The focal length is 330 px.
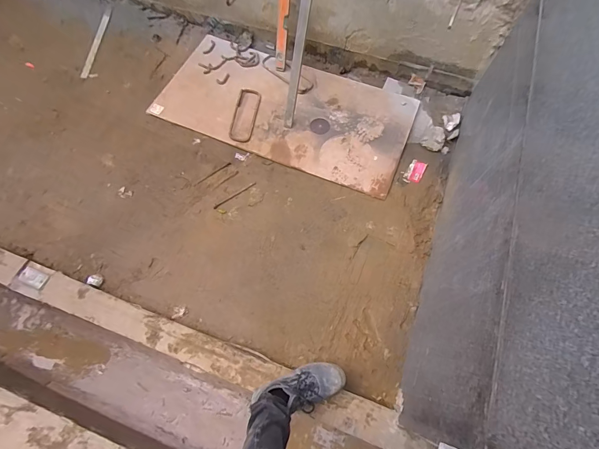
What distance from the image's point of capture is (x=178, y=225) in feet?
4.626

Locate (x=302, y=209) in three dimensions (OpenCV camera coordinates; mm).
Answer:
(15, -67, 1433)

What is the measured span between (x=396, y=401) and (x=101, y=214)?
1.387m

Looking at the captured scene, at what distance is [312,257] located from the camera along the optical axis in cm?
134.4

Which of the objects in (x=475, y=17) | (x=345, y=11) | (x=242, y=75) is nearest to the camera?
(x=475, y=17)

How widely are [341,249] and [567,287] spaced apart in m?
0.877

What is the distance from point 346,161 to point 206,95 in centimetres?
81.1

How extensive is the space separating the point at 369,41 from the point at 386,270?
3.800 ft

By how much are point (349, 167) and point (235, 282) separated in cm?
72.8

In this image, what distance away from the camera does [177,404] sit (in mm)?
1288

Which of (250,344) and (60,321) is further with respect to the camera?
(60,321)

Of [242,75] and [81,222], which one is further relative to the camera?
[242,75]

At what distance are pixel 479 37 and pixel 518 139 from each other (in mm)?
836

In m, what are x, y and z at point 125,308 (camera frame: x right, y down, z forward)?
(-0.653, 0.316, 1.221)

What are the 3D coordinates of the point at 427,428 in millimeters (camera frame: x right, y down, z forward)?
(322, 515, 820)

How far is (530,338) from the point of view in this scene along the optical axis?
1.826 feet

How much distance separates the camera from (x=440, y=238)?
1252mm

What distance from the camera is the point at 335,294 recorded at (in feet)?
4.183

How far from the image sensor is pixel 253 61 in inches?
70.36

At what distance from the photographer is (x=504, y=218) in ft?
2.636

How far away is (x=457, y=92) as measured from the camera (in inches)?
65.96

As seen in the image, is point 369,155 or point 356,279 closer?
point 356,279

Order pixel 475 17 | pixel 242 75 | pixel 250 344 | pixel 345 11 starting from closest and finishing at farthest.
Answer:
1. pixel 250 344
2. pixel 475 17
3. pixel 345 11
4. pixel 242 75
